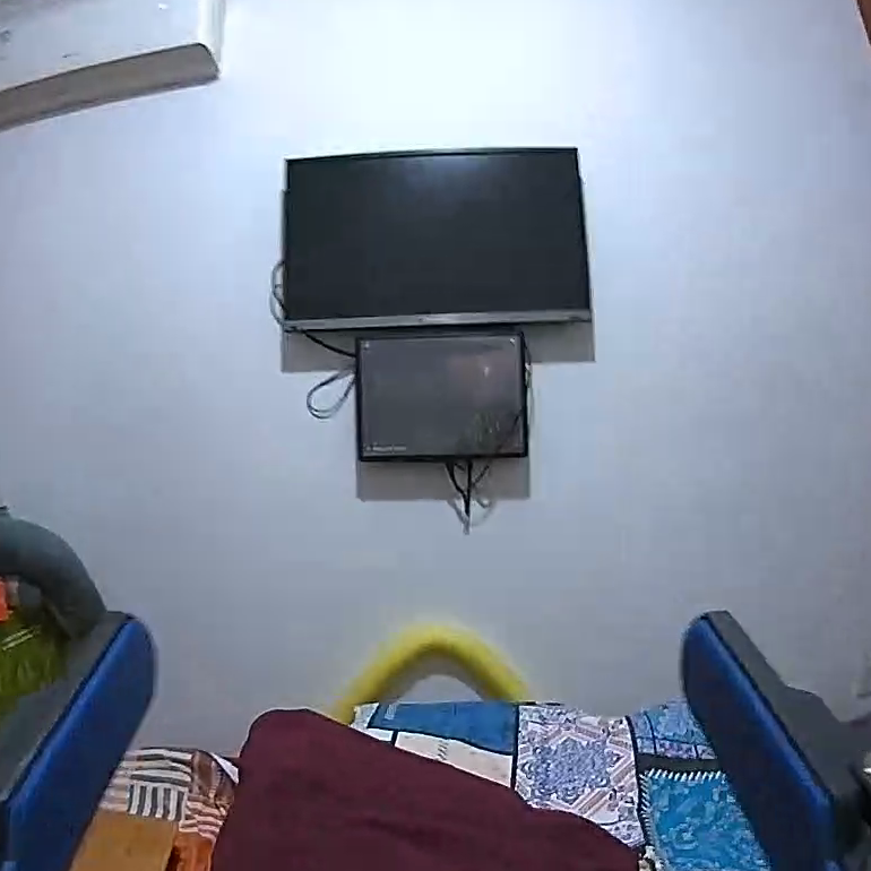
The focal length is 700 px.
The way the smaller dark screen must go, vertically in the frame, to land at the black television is up.
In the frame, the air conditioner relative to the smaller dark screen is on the left.
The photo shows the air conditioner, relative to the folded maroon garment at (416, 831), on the left.
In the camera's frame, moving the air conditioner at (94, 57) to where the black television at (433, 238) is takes 91.8 centimetres to the right, 56.3 centimetres down and 5.2 centimetres forward.
